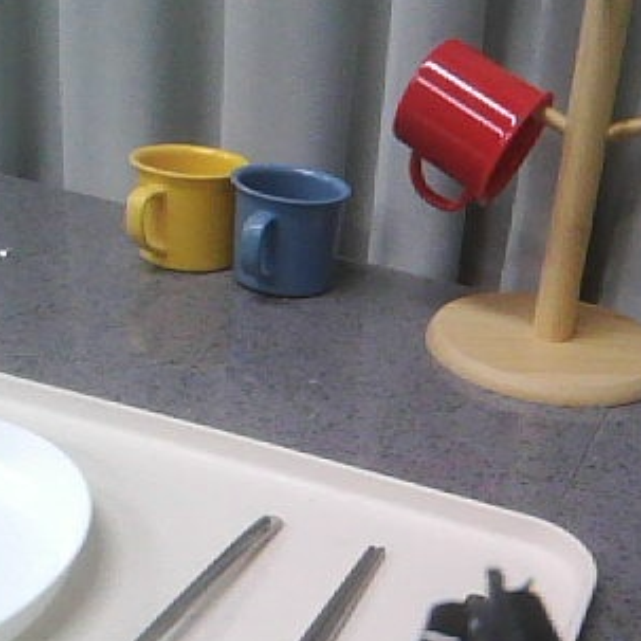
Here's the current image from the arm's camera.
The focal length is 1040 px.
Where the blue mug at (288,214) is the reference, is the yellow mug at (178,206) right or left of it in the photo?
left
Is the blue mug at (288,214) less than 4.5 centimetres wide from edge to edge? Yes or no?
No.
